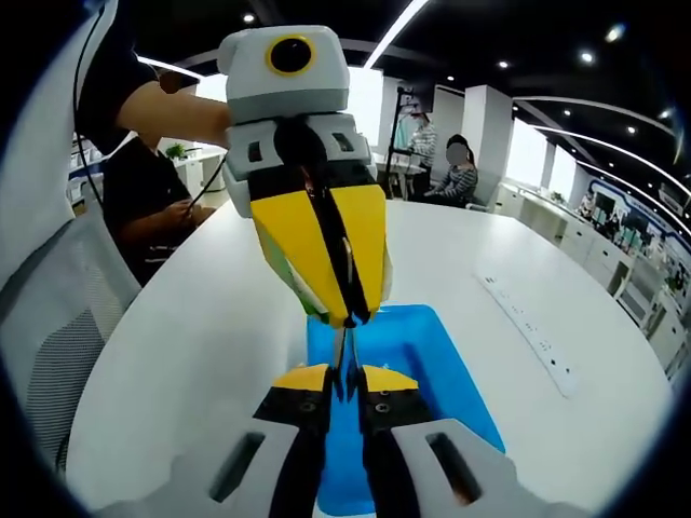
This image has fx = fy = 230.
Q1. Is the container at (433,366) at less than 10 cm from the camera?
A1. Nope

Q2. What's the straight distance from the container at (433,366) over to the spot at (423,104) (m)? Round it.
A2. 1.89 m

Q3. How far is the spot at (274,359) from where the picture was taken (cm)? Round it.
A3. 20 cm

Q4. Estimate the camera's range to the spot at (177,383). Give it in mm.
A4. 153 mm

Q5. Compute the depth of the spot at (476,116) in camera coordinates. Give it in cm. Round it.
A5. 297 cm

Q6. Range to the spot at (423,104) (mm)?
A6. 1401 mm

